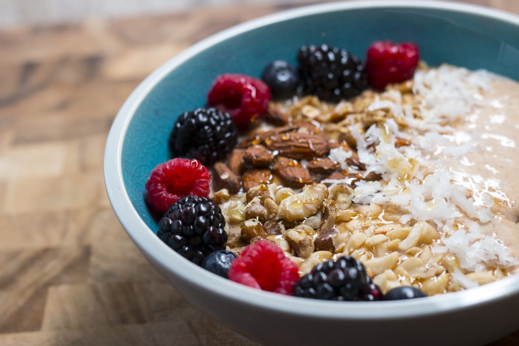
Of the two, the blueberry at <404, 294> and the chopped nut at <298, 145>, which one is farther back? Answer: Of the blueberry at <404, 294> and the chopped nut at <298, 145>, the more distant from the viewpoint is the chopped nut.
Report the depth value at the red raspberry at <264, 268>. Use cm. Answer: Relative to the camera, the red raspberry at <264, 268> sits at a depth of 26.0 centimeters.
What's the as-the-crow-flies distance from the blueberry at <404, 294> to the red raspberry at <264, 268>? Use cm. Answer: The blueberry at <404, 294> and the red raspberry at <264, 268> are 4.3 centimeters apart.
